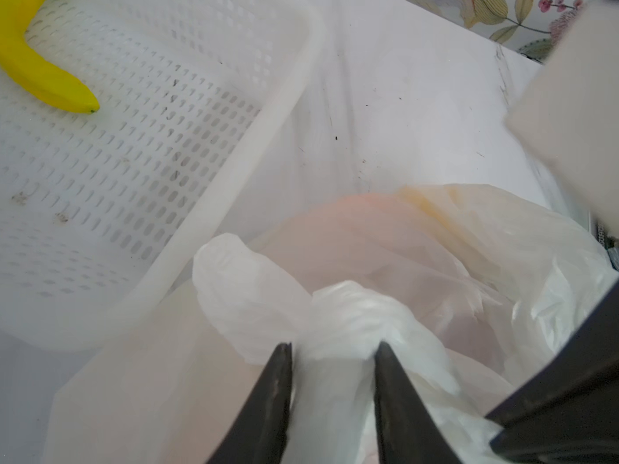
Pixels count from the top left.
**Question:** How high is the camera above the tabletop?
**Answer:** 274 millimeters

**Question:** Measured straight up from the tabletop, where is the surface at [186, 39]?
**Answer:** 22 millimeters

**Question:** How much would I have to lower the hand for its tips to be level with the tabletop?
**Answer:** 170 millimeters

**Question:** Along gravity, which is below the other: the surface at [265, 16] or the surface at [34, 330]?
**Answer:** The surface at [265, 16]

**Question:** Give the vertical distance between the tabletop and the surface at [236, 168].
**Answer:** 104 millimeters

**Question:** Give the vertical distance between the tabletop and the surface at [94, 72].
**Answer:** 0 millimeters

